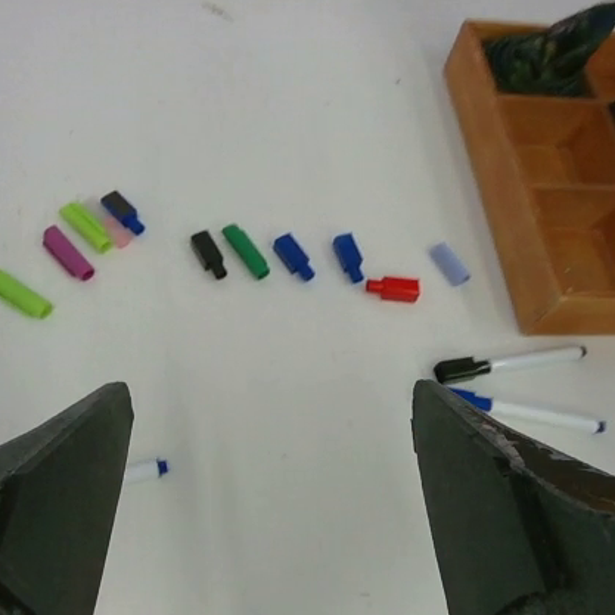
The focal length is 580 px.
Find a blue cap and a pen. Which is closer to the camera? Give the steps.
Blue cap: at (344, 244), depth: about 38.1 cm
Pen: at (454, 369), depth: about 34.5 cm
Comparison: 34.5 < 38.1
Closer: pen
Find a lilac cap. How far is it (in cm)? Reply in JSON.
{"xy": [58, 244], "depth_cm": 35.8}
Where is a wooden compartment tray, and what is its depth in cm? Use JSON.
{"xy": [605, 254], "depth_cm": 41.4}
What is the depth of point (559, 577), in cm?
7.1
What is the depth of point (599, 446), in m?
0.344
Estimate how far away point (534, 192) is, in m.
0.380
